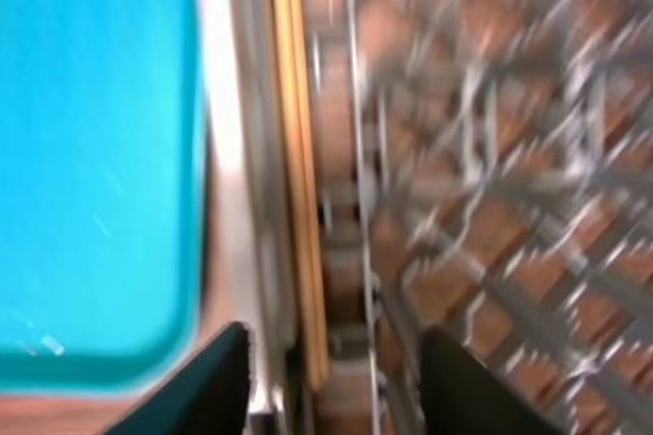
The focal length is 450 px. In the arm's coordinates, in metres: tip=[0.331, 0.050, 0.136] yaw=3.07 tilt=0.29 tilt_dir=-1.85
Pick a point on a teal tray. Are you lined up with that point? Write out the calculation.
Teal tray: pixel (49, 179)
Where the gripper would land: (319, 222)
Offset right in the image ≈ -0.135 m
Offset up in the image ≈ 0.017 m
Image right, in the arm's axes = (cos(yaw), sin(yaw)) = (cos(3.07), sin(3.07)) = (-0.997, 0.072)
Image up, in the arm's axes = (-sin(yaw), cos(yaw)) = (-0.072, -0.997)
Move = offset right · image right + offset up · image up = -0.135 · (-0.997, 0.072) + 0.017 · (-0.072, -0.997) = (0.133, -0.027) m
Goal = tip + move = (0.331, 0.050) + (0.133, -0.027) = (0.464, 0.023) m
Distance to move = √(0.133² + (-0.027)²) = 0.136 m
Lined up (within 0.02 m)? 0.136 ≥ 0.02, so no
